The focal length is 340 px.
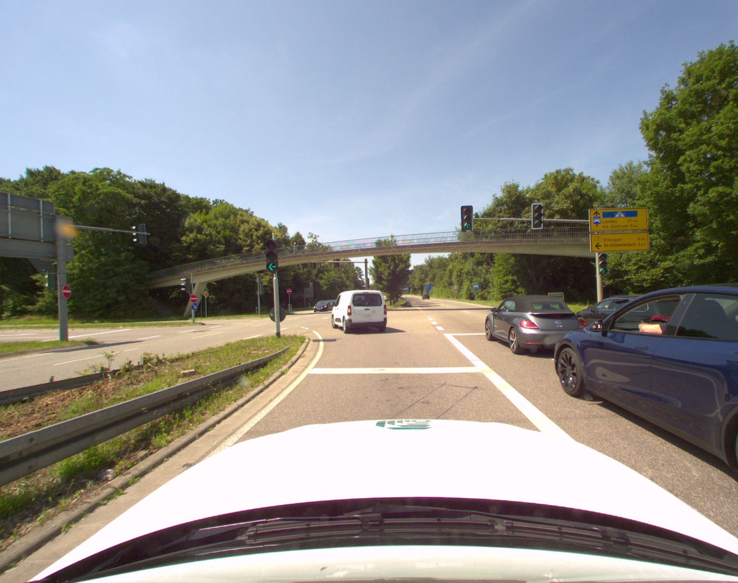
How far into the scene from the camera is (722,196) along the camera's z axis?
1415 cm

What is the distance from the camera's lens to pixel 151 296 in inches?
2000

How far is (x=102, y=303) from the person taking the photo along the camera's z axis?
42.2 metres

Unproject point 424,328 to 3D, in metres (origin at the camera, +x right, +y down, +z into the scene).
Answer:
(2.64, 1.70, 15.56)

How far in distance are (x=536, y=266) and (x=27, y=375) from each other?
3690cm

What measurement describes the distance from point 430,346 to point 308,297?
6057 cm

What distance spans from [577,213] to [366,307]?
27.5 metres

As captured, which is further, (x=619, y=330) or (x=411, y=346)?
(x=411, y=346)

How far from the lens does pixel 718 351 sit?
2.50 m

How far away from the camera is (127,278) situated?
140ft

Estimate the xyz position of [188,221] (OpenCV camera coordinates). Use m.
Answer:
(-25.03, -9.61, 50.04)

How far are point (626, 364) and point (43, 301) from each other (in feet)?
186

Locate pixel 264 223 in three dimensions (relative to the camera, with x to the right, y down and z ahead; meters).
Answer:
(-16.87, -10.95, 57.42)

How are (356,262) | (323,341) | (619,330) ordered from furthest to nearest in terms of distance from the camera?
(356,262), (323,341), (619,330)

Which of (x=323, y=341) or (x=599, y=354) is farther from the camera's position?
(x=323, y=341)

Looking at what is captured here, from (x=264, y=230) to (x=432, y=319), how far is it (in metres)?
42.9

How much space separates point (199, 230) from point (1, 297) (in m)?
23.5

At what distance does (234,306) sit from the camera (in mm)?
48942

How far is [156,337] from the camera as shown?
19130 mm

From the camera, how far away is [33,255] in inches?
626

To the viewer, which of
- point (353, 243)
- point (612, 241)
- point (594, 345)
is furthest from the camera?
point (353, 243)

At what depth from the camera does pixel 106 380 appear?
21.2 feet
